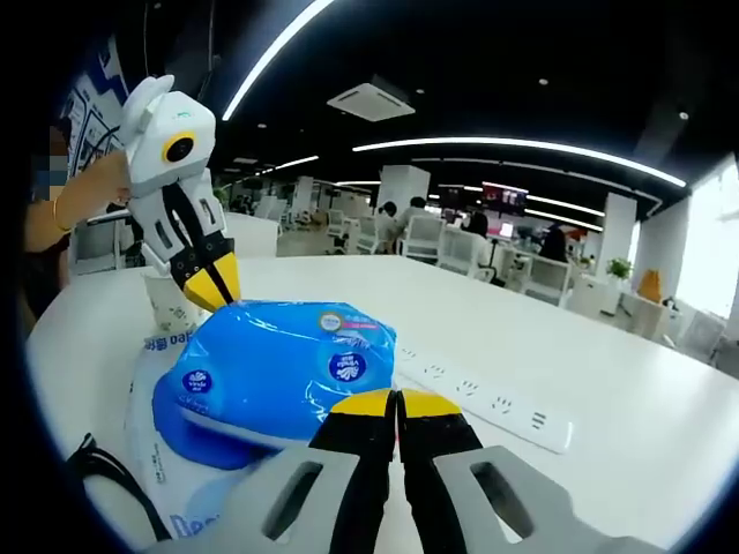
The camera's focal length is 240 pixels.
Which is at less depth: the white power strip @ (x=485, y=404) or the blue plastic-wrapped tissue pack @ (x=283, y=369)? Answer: the blue plastic-wrapped tissue pack
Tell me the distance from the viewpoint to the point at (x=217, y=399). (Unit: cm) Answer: ~9.6 cm
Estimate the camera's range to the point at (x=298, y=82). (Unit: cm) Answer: ~247.2 cm
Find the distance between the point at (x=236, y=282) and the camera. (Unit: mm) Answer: ~163 mm
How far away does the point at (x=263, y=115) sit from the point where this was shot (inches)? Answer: ~133.5 in
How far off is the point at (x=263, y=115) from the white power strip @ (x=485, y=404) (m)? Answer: ~5.238 m
